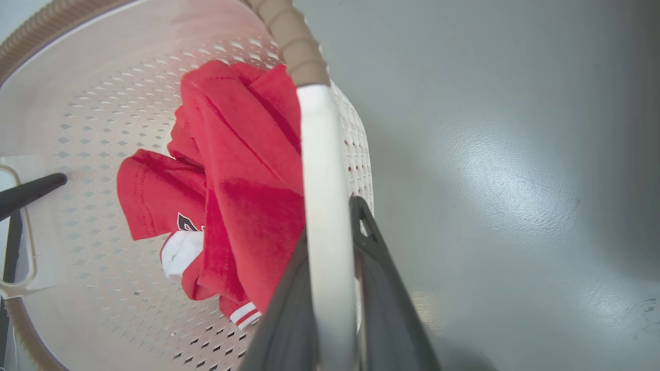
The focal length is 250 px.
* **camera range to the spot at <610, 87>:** 20.9 centimeters
